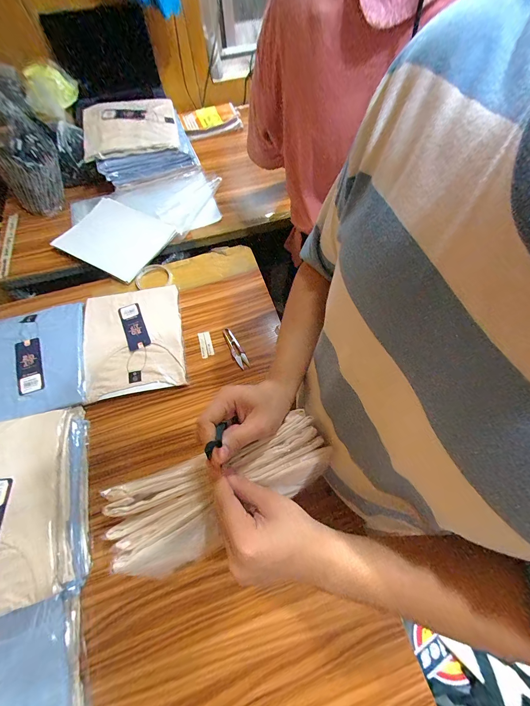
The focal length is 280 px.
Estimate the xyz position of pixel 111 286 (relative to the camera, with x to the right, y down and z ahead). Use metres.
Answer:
(-0.380, -0.165, 0.694)

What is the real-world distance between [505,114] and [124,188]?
2.964ft

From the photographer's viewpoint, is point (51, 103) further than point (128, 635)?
Yes

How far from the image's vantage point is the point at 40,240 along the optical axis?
2.387ft

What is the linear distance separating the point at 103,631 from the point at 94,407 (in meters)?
0.353

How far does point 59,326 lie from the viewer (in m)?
0.601

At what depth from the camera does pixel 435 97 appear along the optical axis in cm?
18.3

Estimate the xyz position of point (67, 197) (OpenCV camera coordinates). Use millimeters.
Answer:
(-559, -442, 792)

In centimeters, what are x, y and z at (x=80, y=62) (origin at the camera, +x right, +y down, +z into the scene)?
(-49.8, -78.7, 75.5)

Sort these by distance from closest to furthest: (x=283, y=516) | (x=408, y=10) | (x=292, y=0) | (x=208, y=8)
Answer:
(x=283, y=516) < (x=408, y=10) < (x=292, y=0) < (x=208, y=8)

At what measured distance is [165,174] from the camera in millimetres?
810

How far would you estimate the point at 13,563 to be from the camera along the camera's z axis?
35.8 centimetres

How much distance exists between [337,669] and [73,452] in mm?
507

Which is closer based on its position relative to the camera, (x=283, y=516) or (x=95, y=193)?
(x=283, y=516)

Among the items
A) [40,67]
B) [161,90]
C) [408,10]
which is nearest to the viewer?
[408,10]

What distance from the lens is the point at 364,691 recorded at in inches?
15.13

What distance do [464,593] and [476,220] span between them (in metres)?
0.309

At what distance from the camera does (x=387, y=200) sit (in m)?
0.210

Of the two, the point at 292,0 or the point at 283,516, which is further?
the point at 292,0

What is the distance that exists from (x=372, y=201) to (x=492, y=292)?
0.398 ft

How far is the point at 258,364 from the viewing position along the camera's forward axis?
0.598 m

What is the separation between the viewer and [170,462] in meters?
0.515

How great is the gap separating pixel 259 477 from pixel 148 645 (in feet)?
1.126
